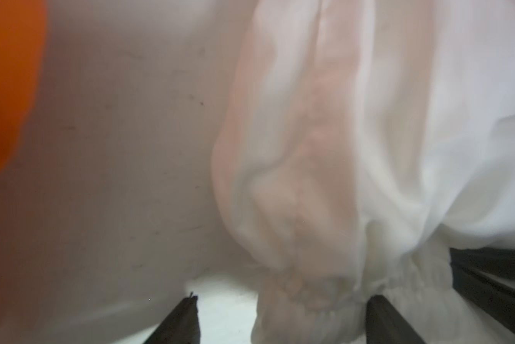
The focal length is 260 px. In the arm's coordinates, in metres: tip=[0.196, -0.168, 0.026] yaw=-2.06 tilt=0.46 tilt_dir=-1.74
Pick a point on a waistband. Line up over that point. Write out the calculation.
Waistband: pixel (303, 318)
Where the gripper would land: (287, 308)
Error right in the picture ≈ 0.003 m
Error up in the picture ≈ 0.003 m
Picture right, in the arm's axes = (cos(yaw), sin(yaw)) = (cos(-2.06), sin(-2.06)) = (-0.470, -0.883)
Picture up, in the arm's axes = (-sin(yaw), cos(yaw)) = (0.883, -0.470)
Move = error right * picture right + error up * picture up = 0.003 * (-0.470, -0.883) + 0.003 * (0.883, -0.470) = (0.001, -0.004) m
New position = tip + move = (0.196, -0.168) + (0.001, -0.004) = (0.197, -0.172) m
Length of the move = sqrt(0.001^2 + (-0.004)^2) = 0.004 m
Lined up before the move (within 0.02 m)? 0.004 < 0.02, so yes
